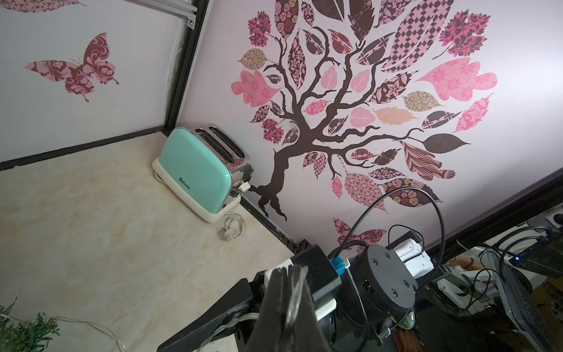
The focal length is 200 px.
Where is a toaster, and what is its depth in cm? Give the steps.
Pixel: (202, 164)
Edge pixels: (178, 196), (231, 139)
Size in the image = √((231 - 178)² + (196 - 139)²) = 78 px
Real size ≈ 24.2 cm
Depth = focal length · real size / size in the image = 200 · 24.2 / 78 = 62.1 cm
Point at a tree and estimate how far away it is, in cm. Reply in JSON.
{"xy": [327, 148], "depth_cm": 64.6}
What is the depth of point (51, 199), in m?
0.463
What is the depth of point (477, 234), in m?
0.537
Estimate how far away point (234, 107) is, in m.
0.729
